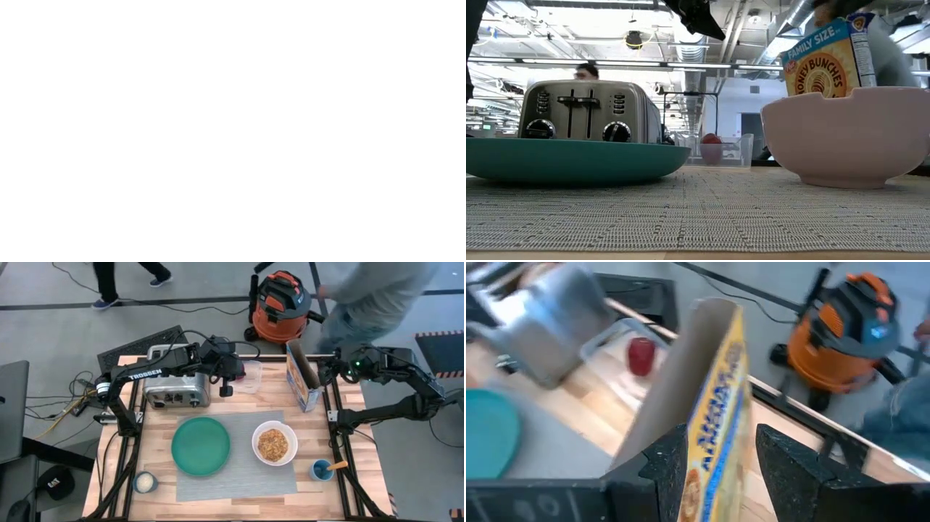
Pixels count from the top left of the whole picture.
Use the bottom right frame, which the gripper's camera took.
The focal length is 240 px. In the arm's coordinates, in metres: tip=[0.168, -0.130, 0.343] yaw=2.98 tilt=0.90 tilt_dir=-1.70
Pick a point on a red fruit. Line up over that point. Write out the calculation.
Red fruit: pixel (640, 356)
Going straight down, the gripper lands at: (716, 507)
Offset right in the picture ~ -0.150 m
Offset up in the picture ~ 0.275 m
Picture right, in the arm's axes = (cos(yaw), sin(yaw)) = (cos(2.98), sin(2.98)) = (-0.987, 0.161)
Picture up, in the arm's axes = (-sin(yaw), cos(yaw)) = (-0.161, -0.987)
Move = offset right * picture right + offset up * picture up = -0.150 * (-0.987, 0.161) + 0.275 * (-0.161, -0.987) = (0.104, -0.296) m
Goal = tip + move = (0.168, -0.130) + (0.104, -0.296) = (0.272, -0.426) m
Distance to move = sqrt(0.104**2 + (-0.296)**2) = 0.314 m
Already lined up (within 0.02 m)? 0.314 >= 0.02, so no
